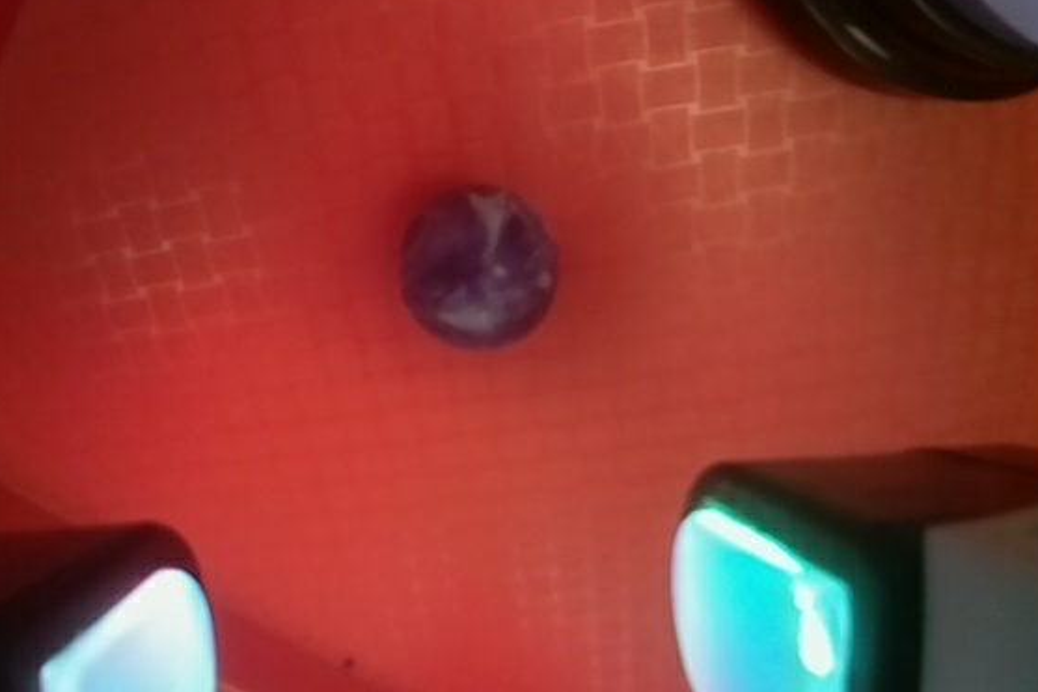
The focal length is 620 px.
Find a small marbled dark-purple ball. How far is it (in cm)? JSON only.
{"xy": [479, 267], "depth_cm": 9.5}
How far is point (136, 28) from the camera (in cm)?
10.2
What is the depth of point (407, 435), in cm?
13.0
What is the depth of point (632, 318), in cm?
11.9
